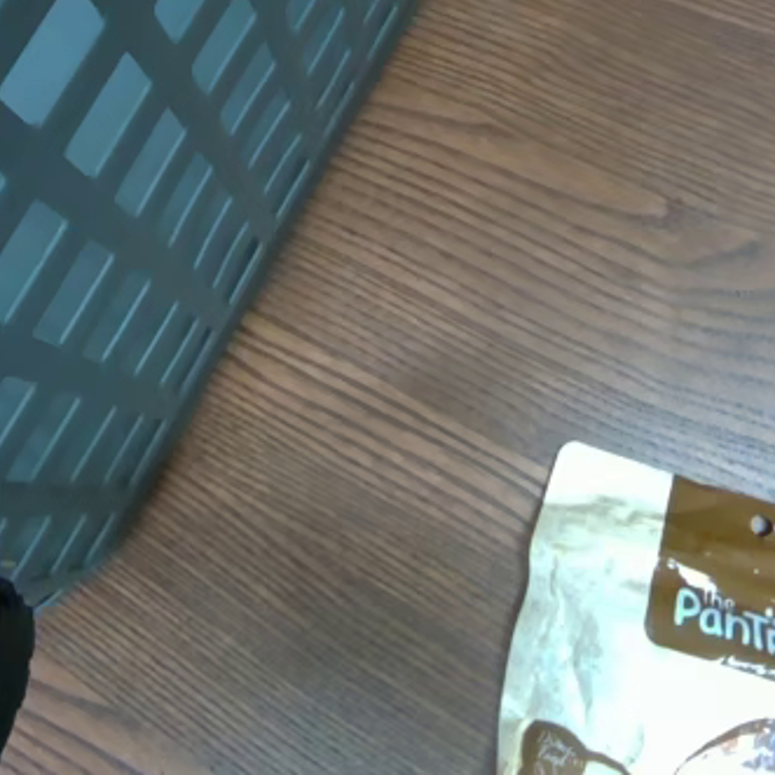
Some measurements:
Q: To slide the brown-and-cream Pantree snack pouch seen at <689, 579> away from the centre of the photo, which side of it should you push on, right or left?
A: left
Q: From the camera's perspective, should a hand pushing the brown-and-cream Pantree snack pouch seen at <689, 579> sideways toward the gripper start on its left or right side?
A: right
